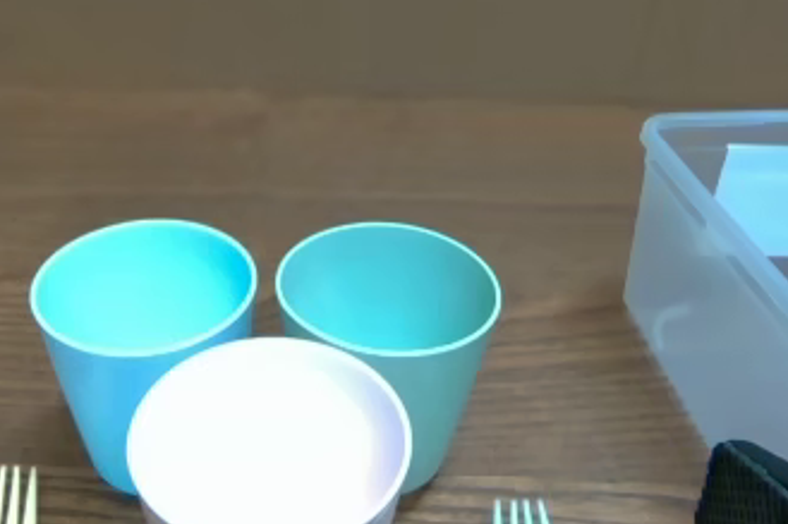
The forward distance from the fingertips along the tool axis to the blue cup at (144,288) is 18.5 centimetres.
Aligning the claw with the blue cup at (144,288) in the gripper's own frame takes 7.0 centimetres to the left and 9.5 centimetres down.
